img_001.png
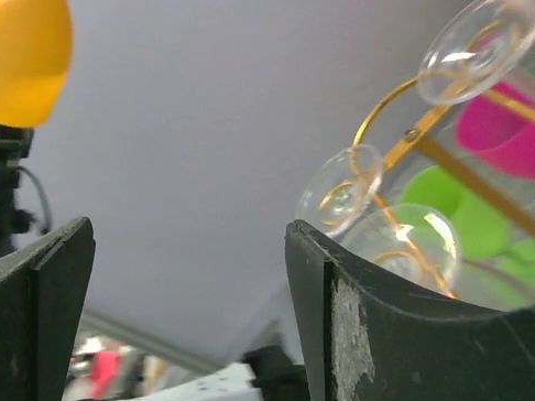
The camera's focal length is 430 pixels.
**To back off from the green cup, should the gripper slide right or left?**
left

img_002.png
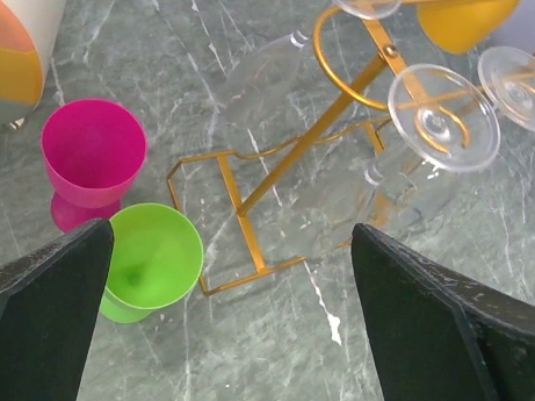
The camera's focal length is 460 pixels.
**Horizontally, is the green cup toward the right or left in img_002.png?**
left

